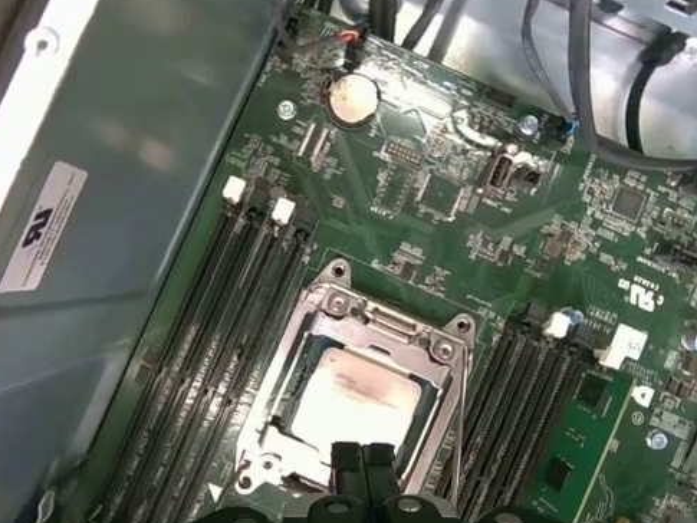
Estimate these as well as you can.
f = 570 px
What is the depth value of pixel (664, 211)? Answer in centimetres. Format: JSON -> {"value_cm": 24.2}
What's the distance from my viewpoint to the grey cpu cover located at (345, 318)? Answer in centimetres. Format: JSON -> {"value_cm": 22.7}
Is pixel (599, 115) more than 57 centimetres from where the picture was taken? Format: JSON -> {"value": false}
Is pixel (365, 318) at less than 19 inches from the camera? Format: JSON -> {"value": true}
